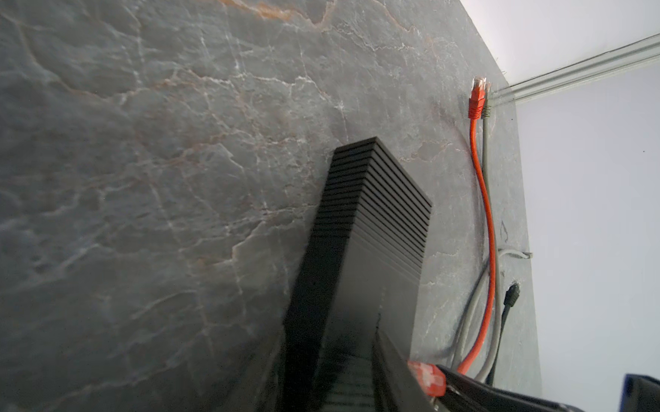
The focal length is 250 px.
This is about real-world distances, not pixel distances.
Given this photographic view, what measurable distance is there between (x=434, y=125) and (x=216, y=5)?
20.5cm

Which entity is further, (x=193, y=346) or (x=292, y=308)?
(x=292, y=308)

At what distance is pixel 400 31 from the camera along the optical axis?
0.685ft

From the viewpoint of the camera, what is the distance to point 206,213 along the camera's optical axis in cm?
9.1

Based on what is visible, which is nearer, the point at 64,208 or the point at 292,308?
the point at 64,208

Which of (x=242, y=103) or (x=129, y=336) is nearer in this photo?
(x=129, y=336)

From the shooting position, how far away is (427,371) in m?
0.139

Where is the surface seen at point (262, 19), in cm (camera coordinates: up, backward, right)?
(8.0, -11.4, -3.1)

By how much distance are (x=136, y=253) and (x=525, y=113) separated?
795 millimetres

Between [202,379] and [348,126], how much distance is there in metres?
0.132

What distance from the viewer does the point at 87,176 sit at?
2.72 inches

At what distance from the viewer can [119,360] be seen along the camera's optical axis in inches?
2.81

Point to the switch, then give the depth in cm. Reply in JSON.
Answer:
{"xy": [376, 215], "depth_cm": 11.8}

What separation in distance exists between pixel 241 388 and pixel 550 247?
722 millimetres

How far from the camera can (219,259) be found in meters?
0.093

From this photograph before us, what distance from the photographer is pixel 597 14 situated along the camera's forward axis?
429 millimetres

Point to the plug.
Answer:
[426,379]

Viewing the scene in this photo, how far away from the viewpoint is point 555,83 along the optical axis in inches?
23.10

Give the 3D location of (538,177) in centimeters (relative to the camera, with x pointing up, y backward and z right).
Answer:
(6.1, -59.6, 47.8)
